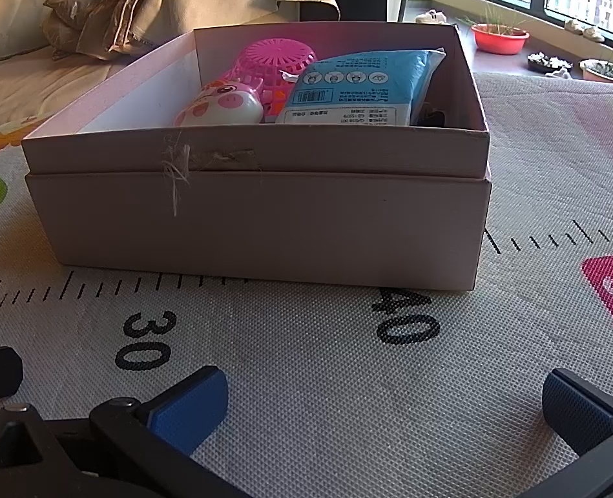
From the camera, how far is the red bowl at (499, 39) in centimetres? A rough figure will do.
238 cm
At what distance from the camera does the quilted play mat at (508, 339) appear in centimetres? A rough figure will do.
16 cm
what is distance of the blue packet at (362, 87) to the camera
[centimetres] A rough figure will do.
21 cm
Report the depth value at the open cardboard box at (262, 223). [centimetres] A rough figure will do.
18 cm
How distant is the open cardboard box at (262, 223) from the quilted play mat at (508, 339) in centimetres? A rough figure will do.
10 cm
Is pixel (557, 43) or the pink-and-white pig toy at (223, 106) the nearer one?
the pink-and-white pig toy at (223, 106)
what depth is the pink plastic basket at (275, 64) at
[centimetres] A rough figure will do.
27 cm
